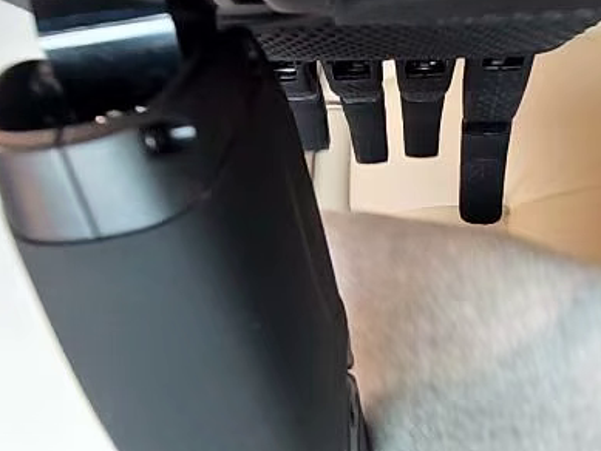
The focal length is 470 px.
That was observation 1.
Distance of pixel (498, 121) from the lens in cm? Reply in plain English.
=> About 12.3 cm.
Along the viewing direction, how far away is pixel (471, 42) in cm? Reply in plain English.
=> It's roughly 7.7 cm from the lens.
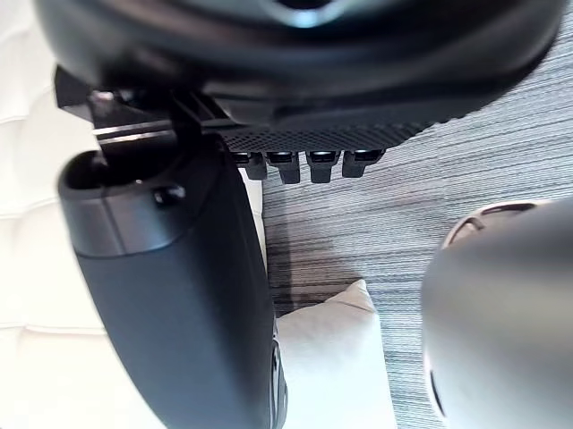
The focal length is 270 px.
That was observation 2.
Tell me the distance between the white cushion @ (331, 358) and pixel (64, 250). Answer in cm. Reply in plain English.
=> Best guess: 43.9 cm.
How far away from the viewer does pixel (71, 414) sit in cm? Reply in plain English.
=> 36.2 cm or so.
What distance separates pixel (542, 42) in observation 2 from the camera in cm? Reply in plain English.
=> Looks like 4.6 cm.
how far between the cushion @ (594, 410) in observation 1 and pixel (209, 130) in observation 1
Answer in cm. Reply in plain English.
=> They're about 11.1 cm apart.
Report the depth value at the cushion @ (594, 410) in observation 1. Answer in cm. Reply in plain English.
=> It's about 10.7 cm away.
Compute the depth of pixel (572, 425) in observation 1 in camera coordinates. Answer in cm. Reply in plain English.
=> 10.8 cm, roughly.
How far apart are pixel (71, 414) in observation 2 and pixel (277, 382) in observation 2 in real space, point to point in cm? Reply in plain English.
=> Close to 46.4 cm.
